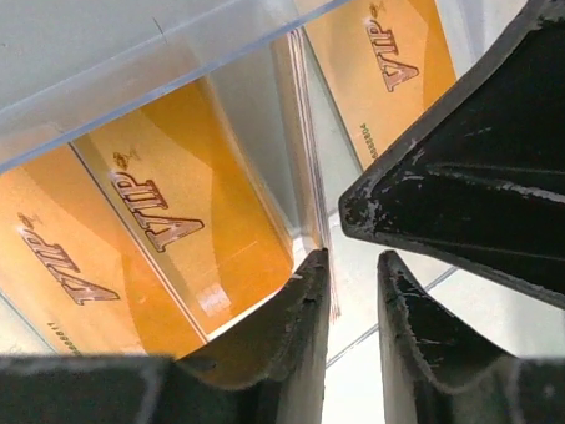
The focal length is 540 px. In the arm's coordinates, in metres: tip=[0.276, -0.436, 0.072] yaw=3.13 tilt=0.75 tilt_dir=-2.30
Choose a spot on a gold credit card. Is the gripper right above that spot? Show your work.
Gold credit card: pixel (378, 40)
Where the gripper would land: (274, 205)
Offset right in the picture ≈ 0.044 m
Offset up in the picture ≈ 0.056 m
Picture right, in the arm's axes = (cos(yaw), sin(yaw)) = (cos(3.13), sin(3.13)) = (-1.000, 0.012)
Picture up, in the arm's axes = (-sin(yaw), cos(yaw)) = (-0.012, -1.000)
Move = offset right × picture right + offset up × picture up = 0.044 × (-1.000, 0.012) + 0.056 × (-0.012, -1.000) = (-0.045, -0.055) m
Goal = tip + move = (0.276, -0.436) + (-0.045, -0.055) = (0.231, -0.491) m
Length of the move = √((-0.045)² + (-0.055)²) = 0.071 m
Lined up (within 0.02 m)? 0.071 ≥ 0.02, so no
